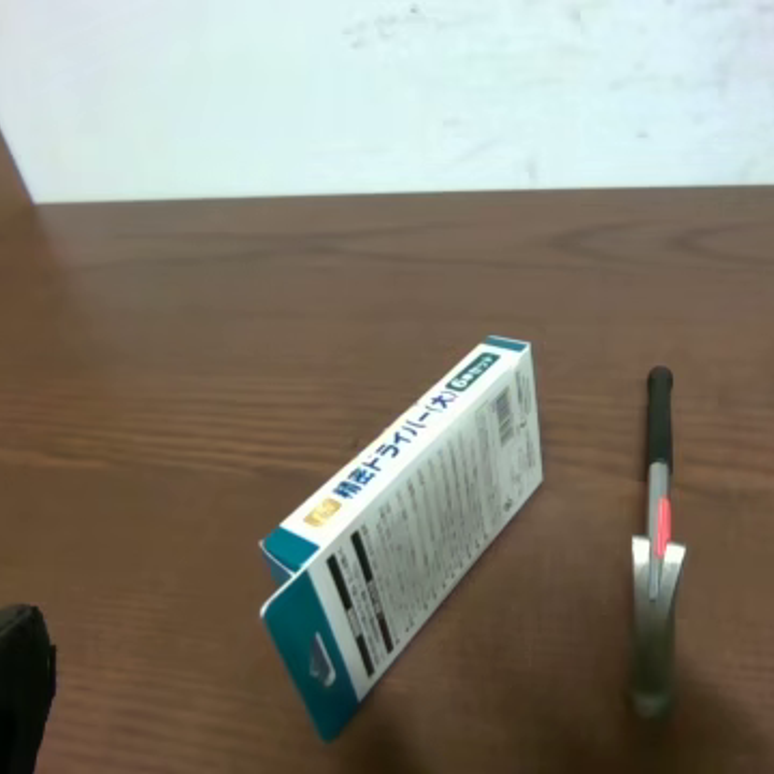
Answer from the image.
How far away along the pointing direction is the box at <373, 549> from the gripper fingertips in m? Digits only. Answer: 0.112
pointing line of jaws within 0.05 m of the box at <373, 549> Answer: nope
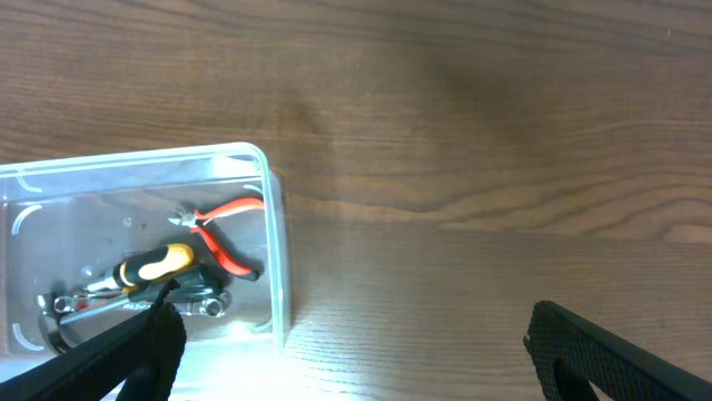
How far away along the pointing direction is the container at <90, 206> from the gripper fingertips in m? Digits only. Answer: 0.263
